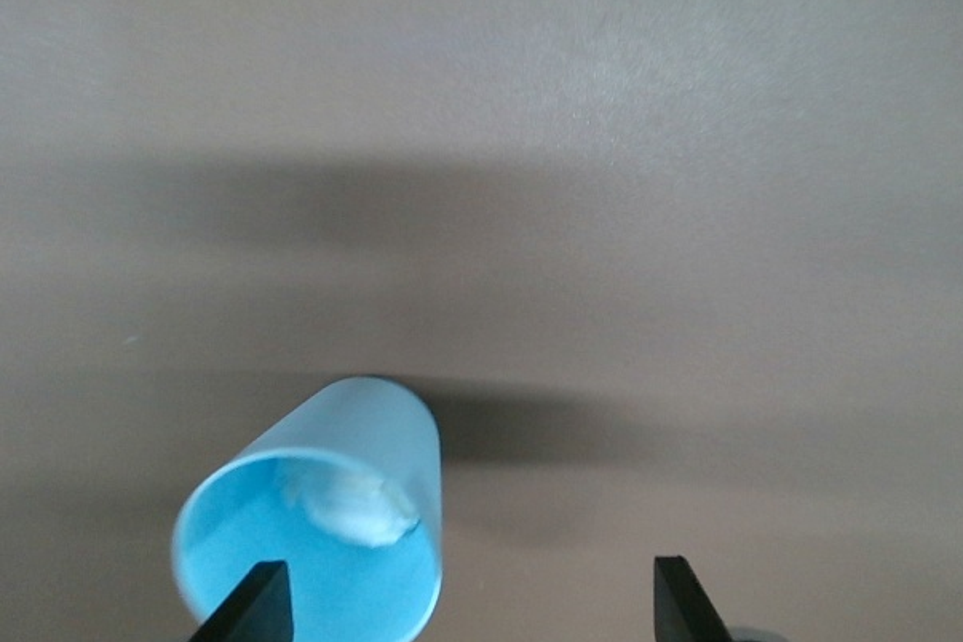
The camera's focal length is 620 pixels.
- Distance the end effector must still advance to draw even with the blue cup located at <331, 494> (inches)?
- The blue cup located at <331, 494>: 3.0 inches.
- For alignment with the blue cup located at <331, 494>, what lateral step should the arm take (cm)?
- Approximately 6.0 centimeters to the left.
